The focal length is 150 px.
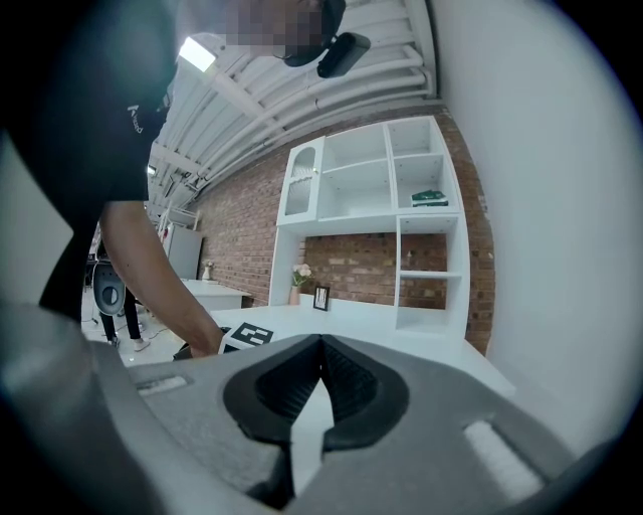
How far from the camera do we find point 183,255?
1.958 metres

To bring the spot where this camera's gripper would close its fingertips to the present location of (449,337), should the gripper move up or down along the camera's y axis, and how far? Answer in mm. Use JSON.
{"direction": "down", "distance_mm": 270}

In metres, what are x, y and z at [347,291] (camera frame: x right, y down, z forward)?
(0.172, 0.253, 1.021)

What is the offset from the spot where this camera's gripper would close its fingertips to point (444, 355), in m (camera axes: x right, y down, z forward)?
(0.352, 0.232, 0.203)

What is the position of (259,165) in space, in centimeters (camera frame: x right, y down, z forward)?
(-89.6, -127.9, 190.5)

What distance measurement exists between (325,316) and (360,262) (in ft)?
1.420

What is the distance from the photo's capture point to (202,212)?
8.726ft

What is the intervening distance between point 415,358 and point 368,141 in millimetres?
1256

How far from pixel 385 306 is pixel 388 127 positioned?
1099 mm

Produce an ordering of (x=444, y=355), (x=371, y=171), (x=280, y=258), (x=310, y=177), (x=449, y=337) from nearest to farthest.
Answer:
(x=444, y=355) < (x=449, y=337) < (x=371, y=171) < (x=310, y=177) < (x=280, y=258)

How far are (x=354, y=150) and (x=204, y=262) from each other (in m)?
2.413

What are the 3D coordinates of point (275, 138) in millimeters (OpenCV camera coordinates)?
(-585, -1466, 1594)

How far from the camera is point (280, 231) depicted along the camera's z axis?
1.021m

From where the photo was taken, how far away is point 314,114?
1.321 meters

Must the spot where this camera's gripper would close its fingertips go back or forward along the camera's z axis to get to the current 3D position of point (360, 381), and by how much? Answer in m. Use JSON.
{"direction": "back", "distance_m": 0.043}

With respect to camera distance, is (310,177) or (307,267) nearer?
(310,177)

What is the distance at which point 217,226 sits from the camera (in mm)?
2147

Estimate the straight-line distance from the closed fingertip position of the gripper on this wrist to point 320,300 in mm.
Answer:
902

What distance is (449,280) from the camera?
0.642 meters

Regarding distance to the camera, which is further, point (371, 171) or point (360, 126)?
point (360, 126)

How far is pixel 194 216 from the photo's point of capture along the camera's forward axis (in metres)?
2.602

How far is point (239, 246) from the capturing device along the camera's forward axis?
1729mm

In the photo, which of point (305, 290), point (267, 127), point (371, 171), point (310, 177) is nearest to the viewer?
point (371, 171)

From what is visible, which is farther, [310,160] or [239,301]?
[239,301]

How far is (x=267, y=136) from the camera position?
1.578 m

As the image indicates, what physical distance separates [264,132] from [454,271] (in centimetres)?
226.6

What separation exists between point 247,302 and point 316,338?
1660mm
